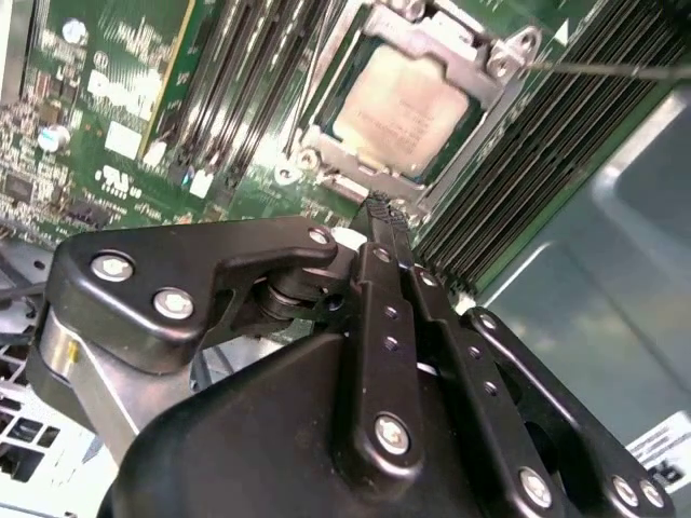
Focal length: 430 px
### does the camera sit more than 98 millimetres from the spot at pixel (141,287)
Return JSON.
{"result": false}

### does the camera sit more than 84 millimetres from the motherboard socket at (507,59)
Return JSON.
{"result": true}

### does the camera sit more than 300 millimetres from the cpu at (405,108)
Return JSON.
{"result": false}

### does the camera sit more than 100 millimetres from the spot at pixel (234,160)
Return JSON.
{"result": true}

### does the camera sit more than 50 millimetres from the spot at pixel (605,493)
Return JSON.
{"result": true}

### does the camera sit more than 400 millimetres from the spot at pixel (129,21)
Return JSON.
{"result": false}

